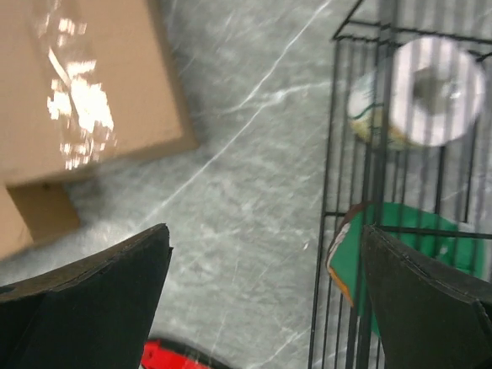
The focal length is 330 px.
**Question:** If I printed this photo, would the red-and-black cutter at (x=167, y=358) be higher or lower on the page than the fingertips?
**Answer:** Lower.

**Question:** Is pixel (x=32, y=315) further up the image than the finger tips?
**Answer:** No.

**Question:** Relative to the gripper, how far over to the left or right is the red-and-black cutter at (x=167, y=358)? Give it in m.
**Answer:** Left by 0.119 m.

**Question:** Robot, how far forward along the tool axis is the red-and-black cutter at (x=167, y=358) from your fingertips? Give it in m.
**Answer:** 0.012 m.

